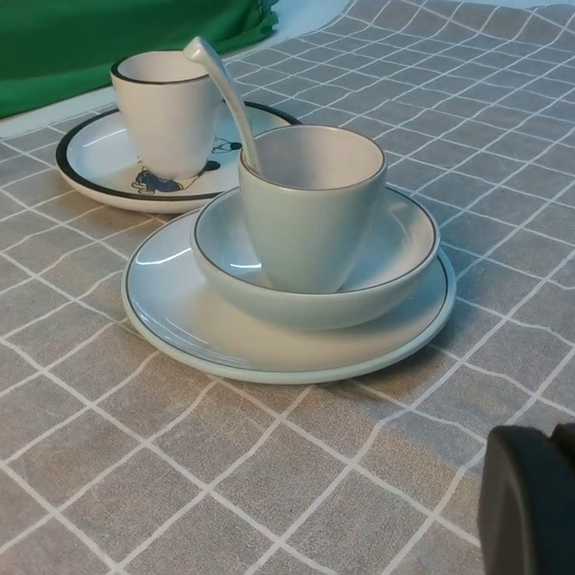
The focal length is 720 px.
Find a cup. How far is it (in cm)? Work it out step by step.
Pixel: (313, 198)
Edges: (243, 208), (379, 208)
Size in the image = 379 − 243 = 136 px
Physical size ≈ 6.7 cm
Distance from the camera = focal length × physical size / size in the image = 720 × 6.7 / 136 = 35.5 cm
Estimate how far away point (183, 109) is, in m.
0.482
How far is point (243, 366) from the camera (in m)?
0.338
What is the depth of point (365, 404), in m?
0.331
